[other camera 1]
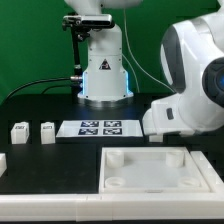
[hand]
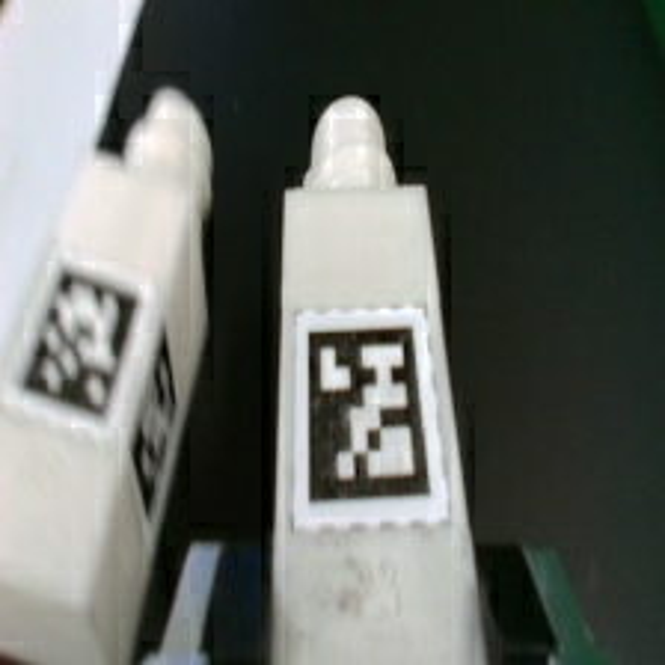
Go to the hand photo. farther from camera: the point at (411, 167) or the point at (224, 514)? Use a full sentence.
Of the point at (411, 167) and the point at (224, 514), the camera is farther from the point at (411, 167).
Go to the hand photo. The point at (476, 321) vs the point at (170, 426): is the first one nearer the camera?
no
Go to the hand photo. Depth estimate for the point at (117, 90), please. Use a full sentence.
The point at (117, 90) is at a depth of 17.9 centimetres.
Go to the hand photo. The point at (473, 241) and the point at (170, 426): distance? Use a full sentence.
In the real scene, the point at (473, 241) and the point at (170, 426) are separated by 11.2 centimetres, point to point.
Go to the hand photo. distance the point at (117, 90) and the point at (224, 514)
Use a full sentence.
The vector from the point at (117, 90) to the point at (224, 514) has a length of 11.1 centimetres.
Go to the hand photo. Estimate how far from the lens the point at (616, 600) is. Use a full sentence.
The point at (616, 600) is at a depth of 12.8 centimetres.
